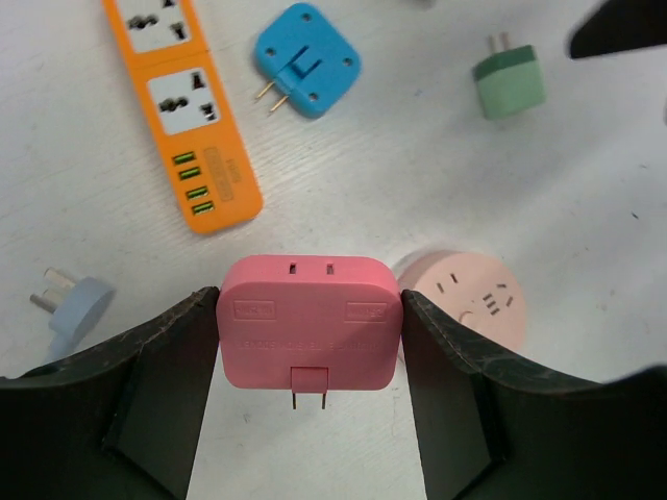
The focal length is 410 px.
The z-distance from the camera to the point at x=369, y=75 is 30 centimetres.
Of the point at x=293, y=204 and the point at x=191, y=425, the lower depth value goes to the point at x=191, y=425.
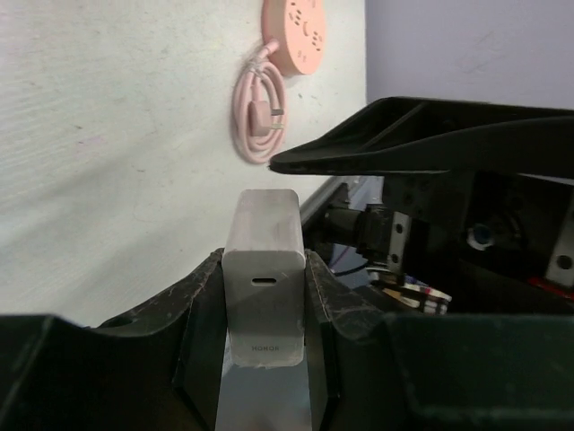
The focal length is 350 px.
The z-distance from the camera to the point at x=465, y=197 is 16 centimetres.
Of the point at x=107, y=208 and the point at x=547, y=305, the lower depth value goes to the point at x=547, y=305.
